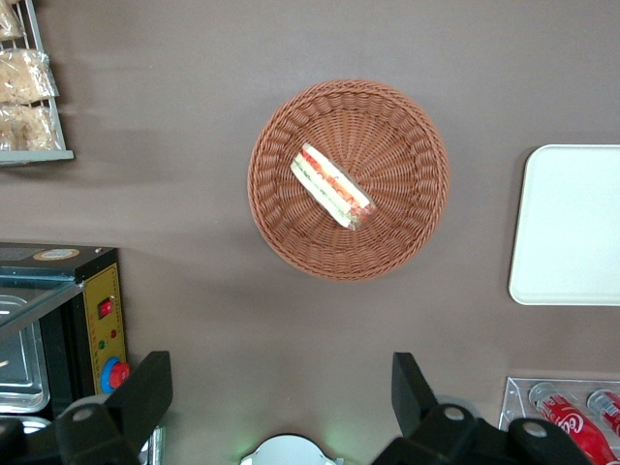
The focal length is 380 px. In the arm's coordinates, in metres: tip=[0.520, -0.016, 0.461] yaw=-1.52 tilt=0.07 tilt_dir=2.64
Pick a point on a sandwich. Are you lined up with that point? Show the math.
Sandwich: at (333, 185)
Where the gripper would land: (313, 208)
Gap right in the image ~ 0.030 m
Gap up in the image ~ 0.044 m
Image right, in the arm's axes = (cos(yaw), sin(yaw)) = (cos(-1.52), sin(-1.52)) = (0.051, -0.999)
Image up, in the arm's axes = (-sin(yaw), cos(yaw)) = (0.999, 0.051)
Move = gap right * image right + gap up * image up = 0.030 * (0.051, -0.999) + 0.044 * (0.999, 0.051) = (0.045, -0.028) m
Target = tip + move = (0.520, -0.016) + (0.045, -0.028) = (0.565, -0.044) m
Distance to move = sqrt(0.045**2 + (-0.028)**2) = 0.053 m
Lined up (within 0.02 m)? 0.053 >= 0.02, so no
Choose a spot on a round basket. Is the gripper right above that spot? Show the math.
Round basket: at (280, 232)
Where the gripper would land: (313, 208)
Gap right in the image ~ -0.051 m
Gap up in the image ~ -0.035 m
Image right, in the arm's axes = (cos(yaw), sin(yaw)) = (cos(-1.52), sin(-1.52)) = (0.051, -0.999)
Image up, in the arm's axes = (-sin(yaw), cos(yaw)) = (0.999, 0.051)
Move = gap right * image right + gap up * image up = -0.051 * (0.051, -0.999) + (-0.035) * (0.999, 0.051) = (-0.038, 0.049) m
Target = tip + move = (0.520, -0.016) + (-0.038, 0.049) = (0.482, 0.033) m
Distance to move = sqrt((-0.038)**2 + 0.049**2) = 0.062 m
Lined up (within 0.02 m)? 0.062 >= 0.02, so no
